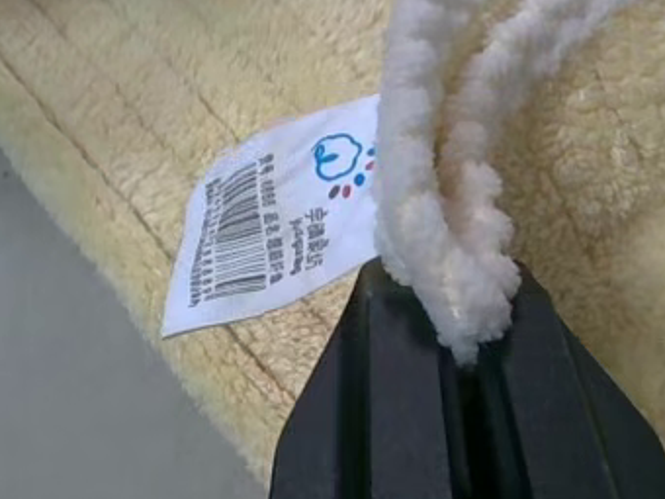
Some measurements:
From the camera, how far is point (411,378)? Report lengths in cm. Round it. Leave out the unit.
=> 7
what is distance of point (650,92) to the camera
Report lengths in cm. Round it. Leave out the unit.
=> 10
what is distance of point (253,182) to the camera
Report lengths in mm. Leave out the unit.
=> 124
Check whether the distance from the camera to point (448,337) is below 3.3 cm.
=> no
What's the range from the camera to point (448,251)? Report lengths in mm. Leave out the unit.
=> 77
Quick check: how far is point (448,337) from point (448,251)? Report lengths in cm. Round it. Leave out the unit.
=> 1
